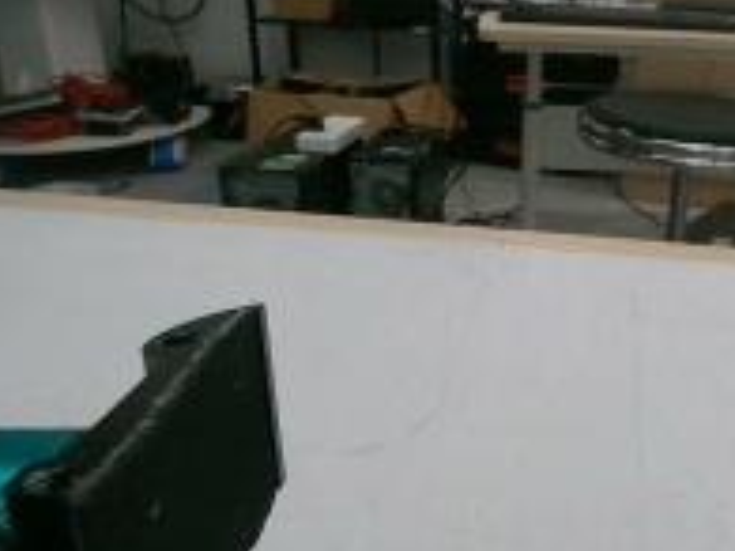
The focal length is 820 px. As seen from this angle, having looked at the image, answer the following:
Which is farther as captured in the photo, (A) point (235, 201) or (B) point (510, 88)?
(B) point (510, 88)

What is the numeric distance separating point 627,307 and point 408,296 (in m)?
0.100

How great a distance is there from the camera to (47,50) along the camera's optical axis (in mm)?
2806

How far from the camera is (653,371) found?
0.305m

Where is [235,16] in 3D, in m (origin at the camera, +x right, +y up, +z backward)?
(-0.477, 0.977, -3.299)

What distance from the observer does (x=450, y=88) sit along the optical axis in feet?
9.619

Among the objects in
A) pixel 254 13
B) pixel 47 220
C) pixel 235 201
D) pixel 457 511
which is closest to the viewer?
pixel 457 511

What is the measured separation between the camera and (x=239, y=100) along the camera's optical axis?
3229 mm

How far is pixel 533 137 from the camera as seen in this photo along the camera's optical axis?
177.6 centimetres

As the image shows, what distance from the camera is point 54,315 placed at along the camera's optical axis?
378 millimetres

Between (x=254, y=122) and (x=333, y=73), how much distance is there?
0.657 meters

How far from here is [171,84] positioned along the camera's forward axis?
10.414ft

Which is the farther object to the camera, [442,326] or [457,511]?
[442,326]

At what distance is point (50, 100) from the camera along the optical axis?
281.9 centimetres

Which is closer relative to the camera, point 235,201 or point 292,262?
point 292,262

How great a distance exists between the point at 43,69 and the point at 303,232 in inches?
103.42

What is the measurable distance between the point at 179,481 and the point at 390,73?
3.220 metres

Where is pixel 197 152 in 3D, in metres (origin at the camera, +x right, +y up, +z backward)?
(-0.593, 0.441, -3.164)

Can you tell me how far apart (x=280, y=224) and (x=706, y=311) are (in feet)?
0.781

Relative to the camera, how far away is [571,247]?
42.8 cm

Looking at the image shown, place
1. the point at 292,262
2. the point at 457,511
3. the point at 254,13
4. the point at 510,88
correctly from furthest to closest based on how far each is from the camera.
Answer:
the point at 254,13
the point at 510,88
the point at 292,262
the point at 457,511

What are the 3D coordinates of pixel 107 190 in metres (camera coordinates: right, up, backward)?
(-0.774, 0.256, -2.712)

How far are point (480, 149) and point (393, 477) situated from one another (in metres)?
2.746
